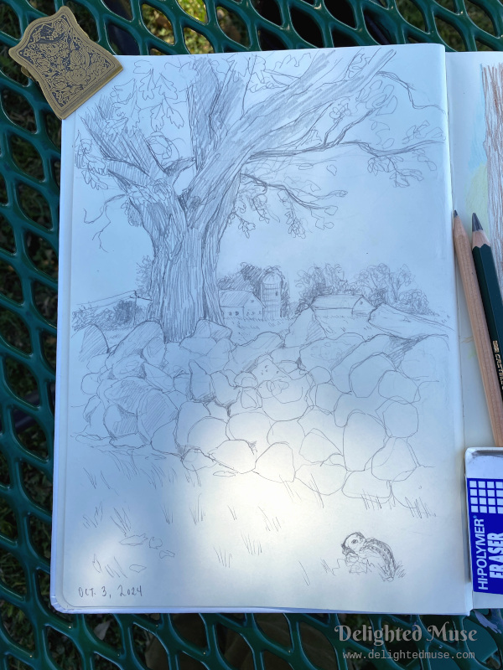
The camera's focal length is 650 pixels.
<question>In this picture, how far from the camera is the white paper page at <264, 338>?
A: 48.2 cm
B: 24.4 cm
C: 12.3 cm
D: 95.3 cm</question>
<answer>B</answer>
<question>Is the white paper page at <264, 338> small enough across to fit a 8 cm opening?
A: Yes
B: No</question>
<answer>B</answer>
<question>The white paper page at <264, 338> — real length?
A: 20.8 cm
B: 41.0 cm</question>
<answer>A</answer>
